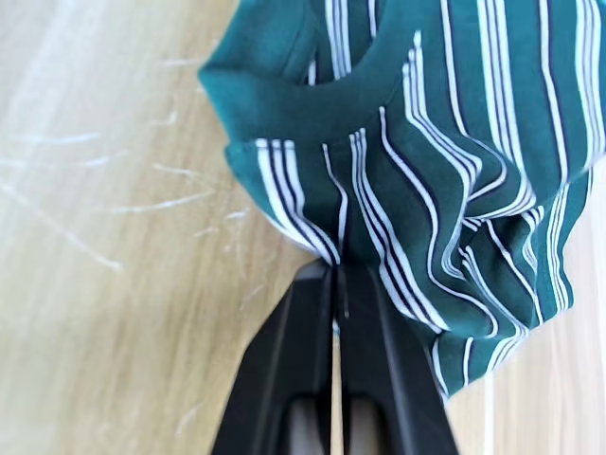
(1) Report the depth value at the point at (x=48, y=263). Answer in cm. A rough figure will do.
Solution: 7 cm.
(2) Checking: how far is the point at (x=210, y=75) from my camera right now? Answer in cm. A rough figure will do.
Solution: 9 cm.
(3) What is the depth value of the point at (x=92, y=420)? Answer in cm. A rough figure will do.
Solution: 7 cm.
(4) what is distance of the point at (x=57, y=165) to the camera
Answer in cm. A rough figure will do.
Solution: 7 cm.
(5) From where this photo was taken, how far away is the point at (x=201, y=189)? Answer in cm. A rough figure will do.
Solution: 9 cm.
